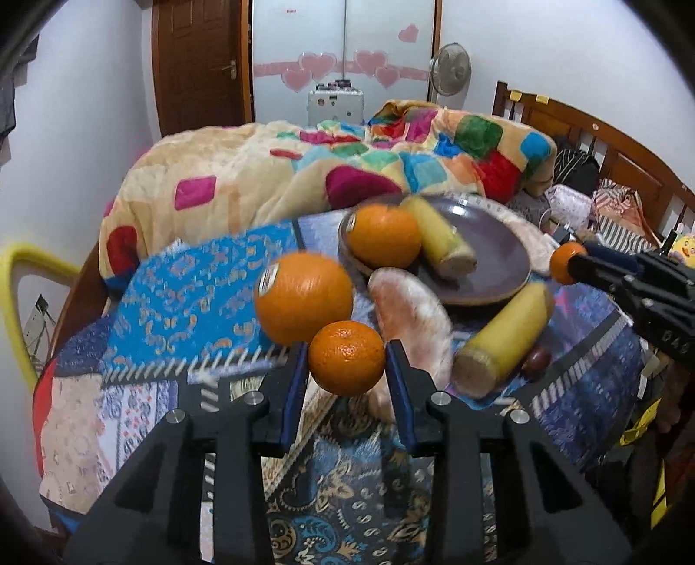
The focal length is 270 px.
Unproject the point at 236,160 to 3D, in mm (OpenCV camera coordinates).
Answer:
(-255, -271, 525)

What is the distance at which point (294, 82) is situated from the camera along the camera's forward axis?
1.527m

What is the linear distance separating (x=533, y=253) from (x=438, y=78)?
1.692m

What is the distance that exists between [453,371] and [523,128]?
73.5cm

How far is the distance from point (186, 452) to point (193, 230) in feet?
1.535

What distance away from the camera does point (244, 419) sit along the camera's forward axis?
2.57 inches

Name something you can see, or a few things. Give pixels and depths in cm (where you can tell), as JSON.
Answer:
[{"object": "small orange", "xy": [346, 361], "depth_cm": 10.5}, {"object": "small dark fruit", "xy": [537, 361], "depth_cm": 14.2}, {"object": "pink pomelo segment", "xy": [413, 313], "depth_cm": 15.9}, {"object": "yellow chair", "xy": [6, 290]}]

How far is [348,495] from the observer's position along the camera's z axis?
10.3cm

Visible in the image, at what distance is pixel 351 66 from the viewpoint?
1.527 metres

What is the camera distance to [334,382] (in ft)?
0.346

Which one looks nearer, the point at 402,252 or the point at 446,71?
the point at 402,252

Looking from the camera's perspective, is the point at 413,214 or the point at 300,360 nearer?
the point at 300,360

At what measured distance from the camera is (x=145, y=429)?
0.116 metres

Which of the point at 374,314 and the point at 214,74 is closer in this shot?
the point at 374,314

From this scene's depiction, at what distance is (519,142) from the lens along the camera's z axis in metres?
0.529

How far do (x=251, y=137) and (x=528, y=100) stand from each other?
148.8 centimetres

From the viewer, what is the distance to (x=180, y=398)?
14.0cm

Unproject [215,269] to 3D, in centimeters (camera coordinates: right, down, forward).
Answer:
(-13.1, -1.1, 24.0)
